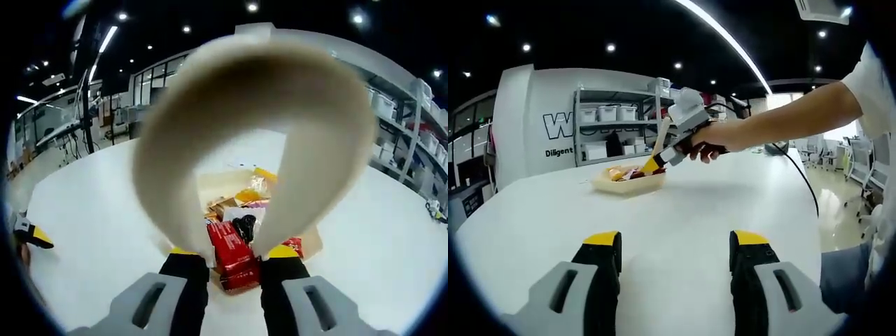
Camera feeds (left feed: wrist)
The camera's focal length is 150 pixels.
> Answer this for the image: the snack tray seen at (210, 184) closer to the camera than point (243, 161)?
yes
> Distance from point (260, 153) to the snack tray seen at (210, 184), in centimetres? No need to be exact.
28 centimetres
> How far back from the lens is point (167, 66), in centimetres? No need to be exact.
338 centimetres
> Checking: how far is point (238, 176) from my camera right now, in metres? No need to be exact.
0.28 metres
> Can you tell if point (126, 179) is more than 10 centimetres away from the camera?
yes
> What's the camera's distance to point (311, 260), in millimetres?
151 millimetres
